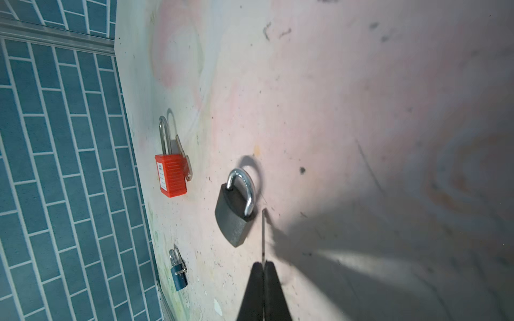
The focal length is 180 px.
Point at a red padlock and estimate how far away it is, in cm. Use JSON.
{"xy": [174, 165], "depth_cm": 20.4}
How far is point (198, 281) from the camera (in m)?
0.24
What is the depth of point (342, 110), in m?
0.07
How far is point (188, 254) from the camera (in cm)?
25.9
